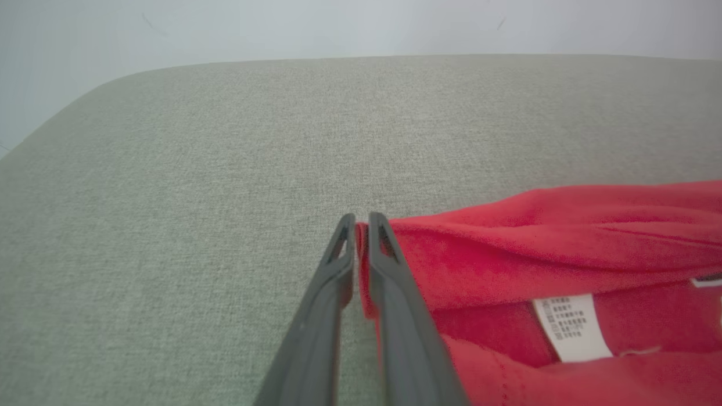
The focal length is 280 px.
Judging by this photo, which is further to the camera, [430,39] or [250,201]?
[430,39]

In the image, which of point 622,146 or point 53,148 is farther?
point 53,148

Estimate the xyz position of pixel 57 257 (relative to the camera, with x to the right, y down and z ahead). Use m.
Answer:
(-0.168, 0.030, 0.144)

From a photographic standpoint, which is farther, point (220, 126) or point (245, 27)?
point (245, 27)

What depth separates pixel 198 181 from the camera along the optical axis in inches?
6.92

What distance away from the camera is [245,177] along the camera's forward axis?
0.18m

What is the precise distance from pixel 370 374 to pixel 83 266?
0.16 meters

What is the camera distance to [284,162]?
0.18 metres

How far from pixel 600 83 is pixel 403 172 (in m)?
0.24

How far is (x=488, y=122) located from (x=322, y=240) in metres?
0.15

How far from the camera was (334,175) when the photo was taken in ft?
0.57

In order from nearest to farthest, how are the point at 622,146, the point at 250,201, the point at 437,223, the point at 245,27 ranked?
the point at 437,223
the point at 250,201
the point at 622,146
the point at 245,27

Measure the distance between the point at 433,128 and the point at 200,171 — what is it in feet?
0.54

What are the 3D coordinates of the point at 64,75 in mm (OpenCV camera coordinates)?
(-542, -234, 484)

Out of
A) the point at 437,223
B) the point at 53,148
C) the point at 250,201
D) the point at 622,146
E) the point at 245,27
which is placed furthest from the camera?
the point at 245,27

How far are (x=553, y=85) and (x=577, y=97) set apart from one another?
27mm

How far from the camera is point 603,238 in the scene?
0.13 m

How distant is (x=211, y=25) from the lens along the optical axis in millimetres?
459

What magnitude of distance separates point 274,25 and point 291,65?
0.22 meters

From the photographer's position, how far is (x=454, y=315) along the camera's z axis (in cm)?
11.7

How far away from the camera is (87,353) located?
4.38 inches

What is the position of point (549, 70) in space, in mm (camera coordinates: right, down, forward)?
(197, -139, 292)

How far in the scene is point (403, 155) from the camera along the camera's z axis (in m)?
0.18
